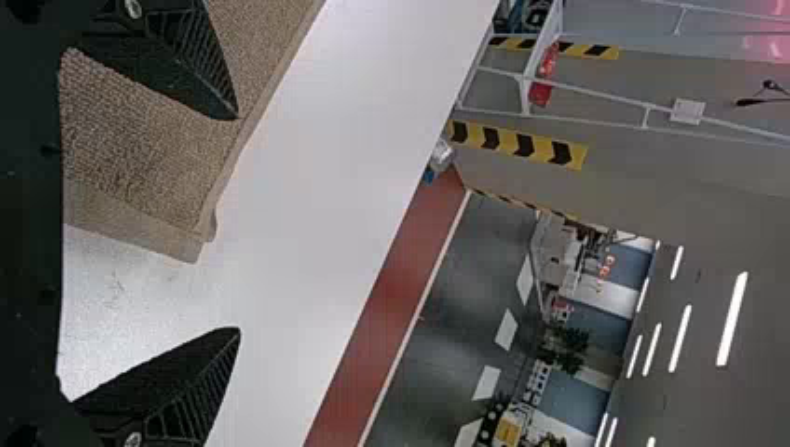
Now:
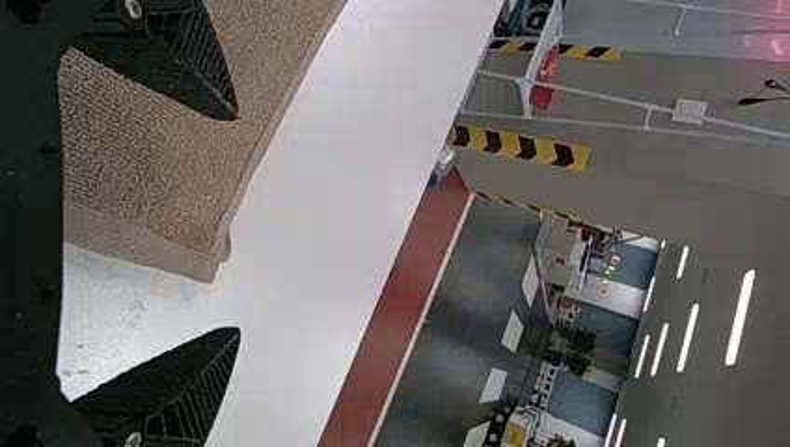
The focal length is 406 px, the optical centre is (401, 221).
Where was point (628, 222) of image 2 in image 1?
[626, 222]
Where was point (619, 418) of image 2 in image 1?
[610, 417]
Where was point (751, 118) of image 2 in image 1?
[748, 119]
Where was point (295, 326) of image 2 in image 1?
[285, 314]
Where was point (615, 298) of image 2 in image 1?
[609, 298]
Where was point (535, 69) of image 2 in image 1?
[534, 66]
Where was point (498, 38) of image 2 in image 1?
[497, 34]
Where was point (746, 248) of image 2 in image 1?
[742, 250]
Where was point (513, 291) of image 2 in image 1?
[507, 290]
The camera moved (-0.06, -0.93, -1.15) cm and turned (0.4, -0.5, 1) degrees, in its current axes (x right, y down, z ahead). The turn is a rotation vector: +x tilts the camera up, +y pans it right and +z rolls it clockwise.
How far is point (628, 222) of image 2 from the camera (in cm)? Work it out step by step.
Match in image 1: (626, 222)
Lens distortion: small
Corrected for the turn = (626, 222) rotated by (-0.4, 0.5, -1) degrees = (631, 221)
Disparity in x = 631 − 628 = 3 px, too small to triangulate
Estimated depth ≈ 238.6 cm
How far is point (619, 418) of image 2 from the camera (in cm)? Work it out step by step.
Match in image 1: (610, 417)
Lens distortion: small
Corrected for the turn = (610, 417) rotated by (-0.4, 0.5, -1) degrees = (619, 418)
Disparity in x = 619 − 619 = 0 px, too small to triangulate
Estimated depth ≈ 1091.2 cm
